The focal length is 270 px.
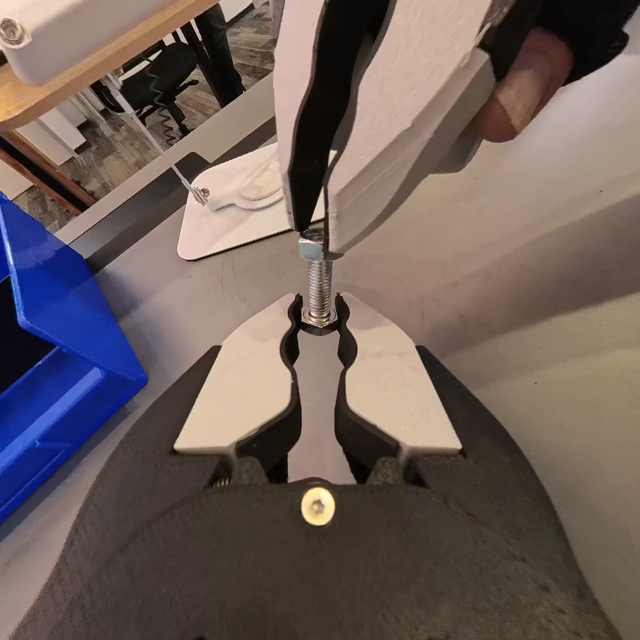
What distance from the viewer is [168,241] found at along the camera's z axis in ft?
1.082

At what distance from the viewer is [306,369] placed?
200 mm

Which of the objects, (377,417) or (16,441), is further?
(16,441)

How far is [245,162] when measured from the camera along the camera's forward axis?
0.356m

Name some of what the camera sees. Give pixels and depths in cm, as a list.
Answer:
- silver threaded bolt [316, 284]: 10.5 cm
- dark hex nut [317, 321]: 11.5 cm
- blue plastic bin [69, 311]: 20.7 cm
- grey table [485, 277]: 19.3 cm

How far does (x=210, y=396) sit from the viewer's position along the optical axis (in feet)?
0.243

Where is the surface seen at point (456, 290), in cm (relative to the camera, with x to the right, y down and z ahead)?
(9.9, -2.2, 19.5)

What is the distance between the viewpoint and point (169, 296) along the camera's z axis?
282 mm

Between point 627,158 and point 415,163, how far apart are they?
26.3 cm

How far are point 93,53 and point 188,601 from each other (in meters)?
0.260

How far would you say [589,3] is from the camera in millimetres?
55

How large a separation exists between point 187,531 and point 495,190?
286mm

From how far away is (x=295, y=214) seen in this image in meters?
0.098

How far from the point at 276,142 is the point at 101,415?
1.212 ft

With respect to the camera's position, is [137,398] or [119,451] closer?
[119,451]

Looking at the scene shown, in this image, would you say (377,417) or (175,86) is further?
(175,86)

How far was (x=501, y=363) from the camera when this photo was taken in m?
0.165

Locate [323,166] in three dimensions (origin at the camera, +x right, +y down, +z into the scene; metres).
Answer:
(0.001, -0.053, 0.093)
